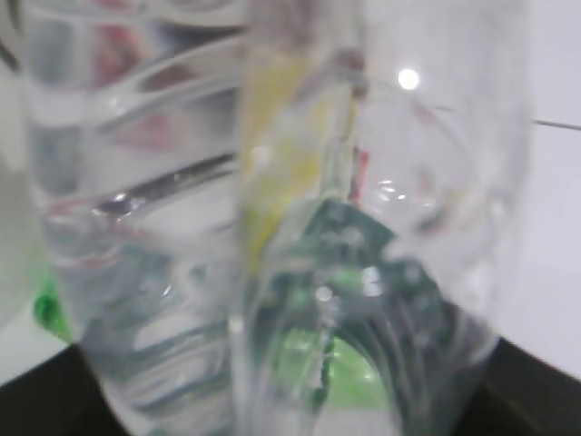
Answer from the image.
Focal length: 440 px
Point x=53, y=330 vs point x=42, y=382: is the first one farther from the camera? Yes or no?
Yes.
Let me know the depth of point x=43, y=281.
The depth is 23.2 centimetres.
How distant is point x=110, y=420 from point x=43, y=281?
It comes to 19.9 centimetres.
From where the camera is, is point x=80, y=356 the more distant one compared to point x=32, y=351? Yes or no?
No.
Estimate how far from the lens point x=462, y=379 is.
6.8 centimetres from the camera.
Estimate the camera's range to point x=110, y=420.
Around 6.2 centimetres.
